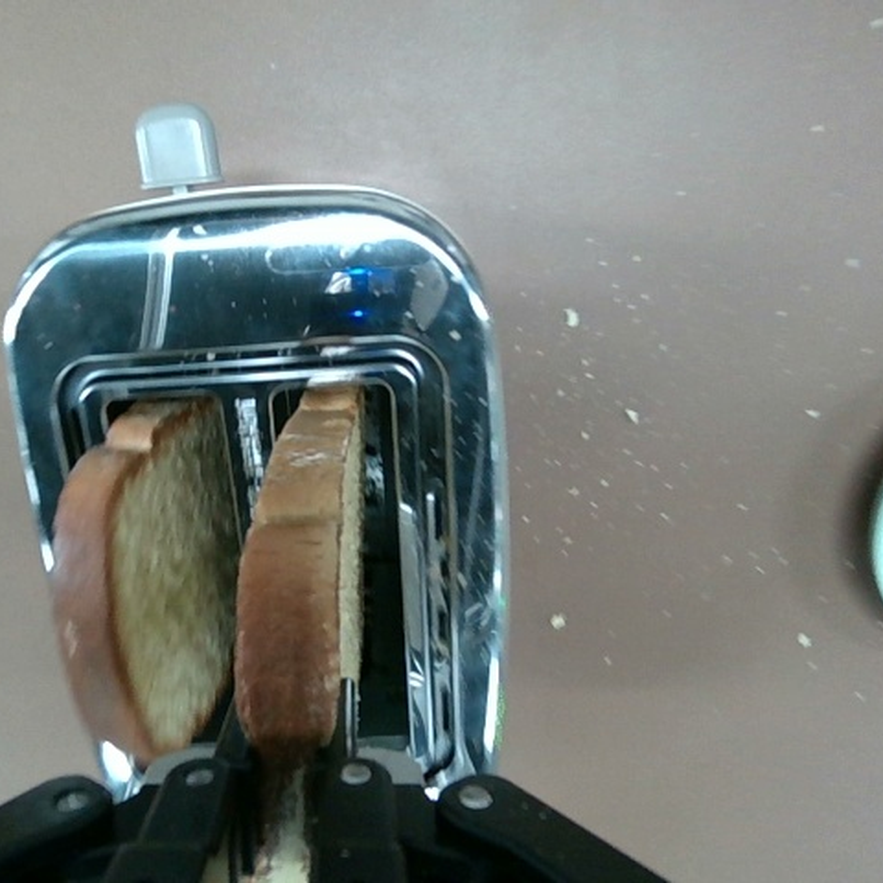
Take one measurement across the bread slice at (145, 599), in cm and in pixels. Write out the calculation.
True size ≈ 10.7 cm
Edges: (145, 403), (145, 764)
Size in pixels = 764 − 403 = 361 px
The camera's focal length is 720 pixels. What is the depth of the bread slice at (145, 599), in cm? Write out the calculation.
Depth = focal length × true size ÷ size in pixels = 720 × 10.7 ÷ 361 = 21.3 cm
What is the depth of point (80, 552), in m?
0.184
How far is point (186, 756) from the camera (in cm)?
13.3
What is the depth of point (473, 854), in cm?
10.2
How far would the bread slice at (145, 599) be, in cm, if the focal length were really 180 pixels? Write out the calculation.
Depth = focal length × true size ÷ size in pixels = 180 × 10.7 ÷ 361 = 5.3 cm
